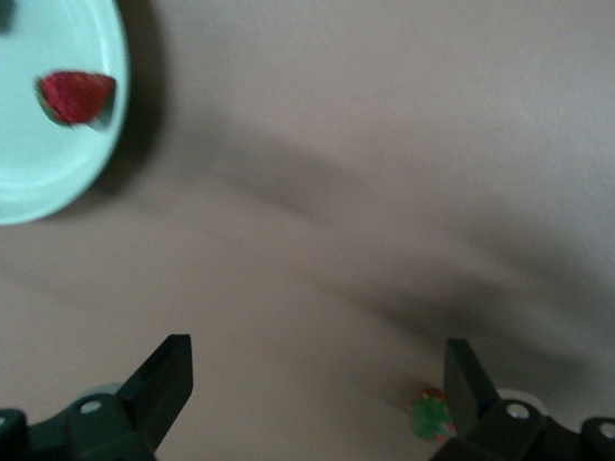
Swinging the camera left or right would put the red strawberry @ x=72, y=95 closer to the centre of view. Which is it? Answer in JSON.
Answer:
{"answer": "left"}
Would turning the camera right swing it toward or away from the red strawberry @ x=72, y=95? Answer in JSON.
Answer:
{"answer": "away from"}
